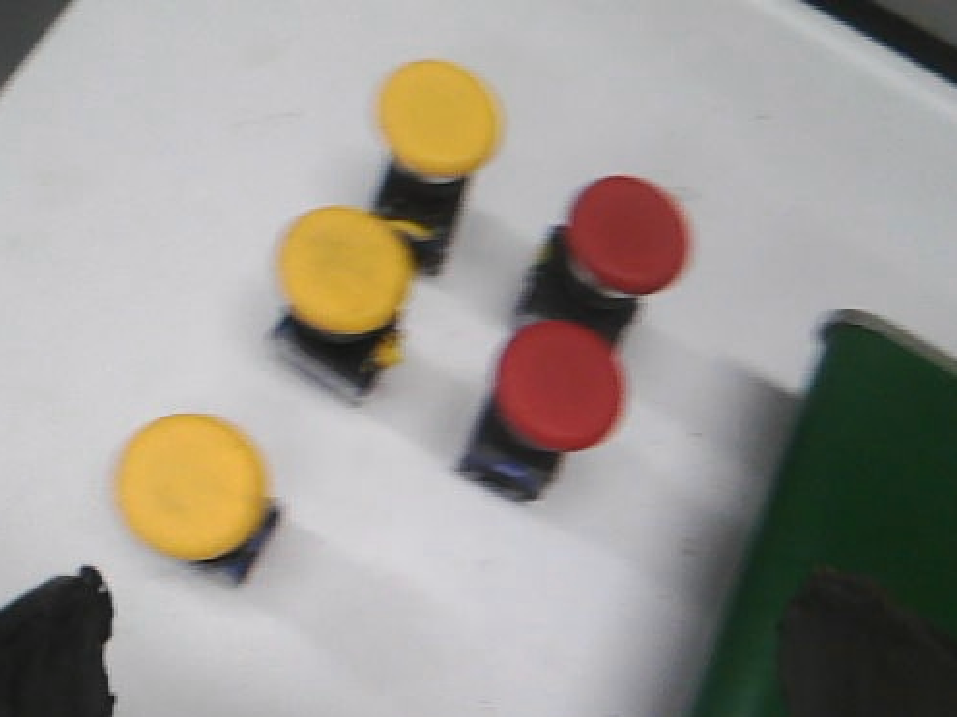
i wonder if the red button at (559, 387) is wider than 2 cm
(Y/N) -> Y
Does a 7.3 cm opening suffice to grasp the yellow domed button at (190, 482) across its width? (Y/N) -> Y
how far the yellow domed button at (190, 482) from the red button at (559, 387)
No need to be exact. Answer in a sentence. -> The straight-line distance between the yellow domed button at (190, 482) and the red button at (559, 387) is 10 cm.
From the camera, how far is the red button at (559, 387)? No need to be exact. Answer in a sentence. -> In this image, the depth of the red button at (559, 387) is roughly 26 cm.
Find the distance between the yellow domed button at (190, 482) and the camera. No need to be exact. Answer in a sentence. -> The depth of the yellow domed button at (190, 482) is 24 cm.
